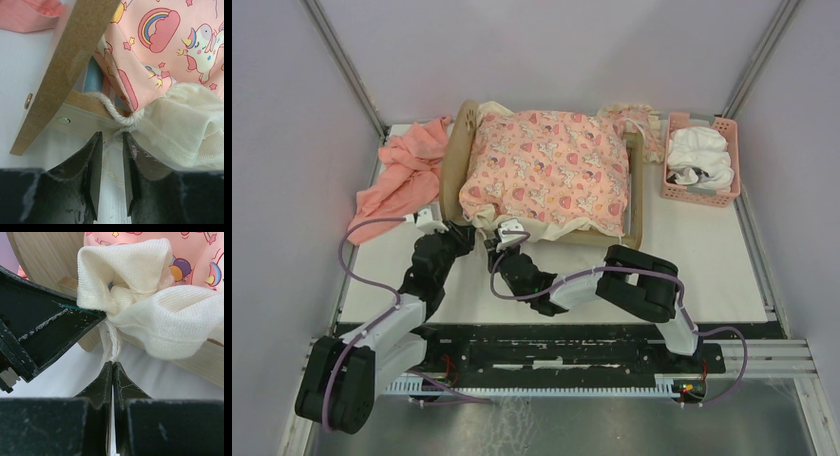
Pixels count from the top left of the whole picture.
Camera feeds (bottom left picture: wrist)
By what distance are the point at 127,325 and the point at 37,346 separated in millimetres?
61

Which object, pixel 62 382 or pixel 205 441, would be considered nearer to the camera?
pixel 205 441

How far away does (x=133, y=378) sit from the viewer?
0.241 meters

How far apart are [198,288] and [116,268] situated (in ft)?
0.170

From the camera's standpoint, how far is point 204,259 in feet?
0.398

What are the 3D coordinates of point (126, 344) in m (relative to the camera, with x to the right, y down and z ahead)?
(0.022, 0.002, 0.272)

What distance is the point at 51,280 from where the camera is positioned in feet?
0.603

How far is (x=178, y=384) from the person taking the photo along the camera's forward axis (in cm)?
22.1

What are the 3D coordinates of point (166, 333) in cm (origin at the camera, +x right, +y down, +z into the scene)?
(2.8, -0.5, 9.1)

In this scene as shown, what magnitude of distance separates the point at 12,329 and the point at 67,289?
0.276ft

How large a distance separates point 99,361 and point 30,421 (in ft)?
0.779

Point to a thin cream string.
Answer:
[112,341]

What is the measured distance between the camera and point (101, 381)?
0.332 ft

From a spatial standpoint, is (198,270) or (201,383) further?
(201,383)

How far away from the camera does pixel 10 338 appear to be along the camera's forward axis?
105 millimetres

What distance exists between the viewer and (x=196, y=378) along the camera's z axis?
219 millimetres

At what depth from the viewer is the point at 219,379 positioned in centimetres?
13.6

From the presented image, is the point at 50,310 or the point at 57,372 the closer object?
the point at 50,310
